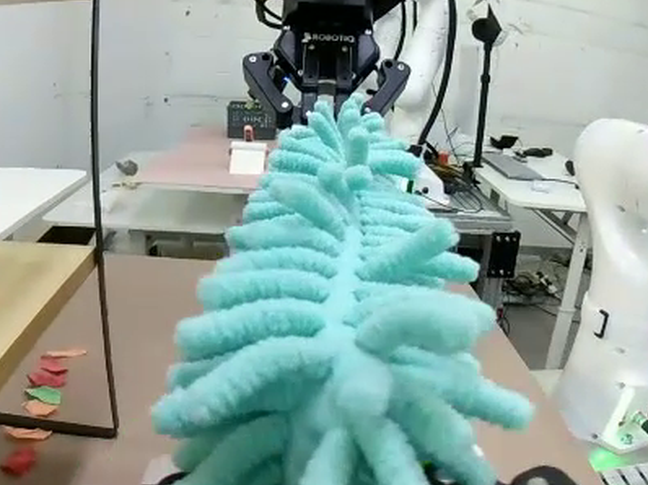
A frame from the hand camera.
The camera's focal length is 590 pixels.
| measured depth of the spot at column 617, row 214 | 66.0 centimeters |
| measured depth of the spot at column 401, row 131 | 169.8 centimeters |
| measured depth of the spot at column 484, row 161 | 224.1 centimeters |
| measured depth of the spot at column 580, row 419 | 69.4 centimeters |
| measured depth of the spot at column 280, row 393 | 10.1 centimeters |
